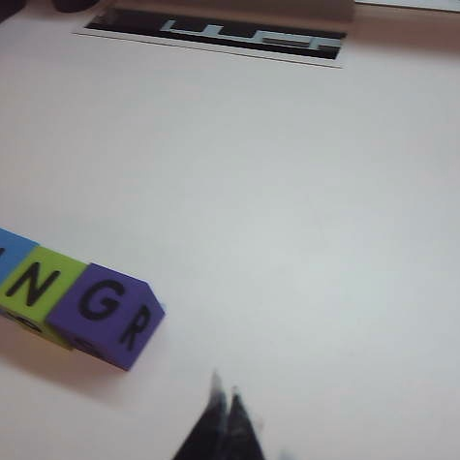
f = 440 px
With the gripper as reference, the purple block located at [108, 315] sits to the left.
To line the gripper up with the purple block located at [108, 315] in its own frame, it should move 4.0 in to the left and 4.8 in down.
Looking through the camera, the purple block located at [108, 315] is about 11.7 in away.
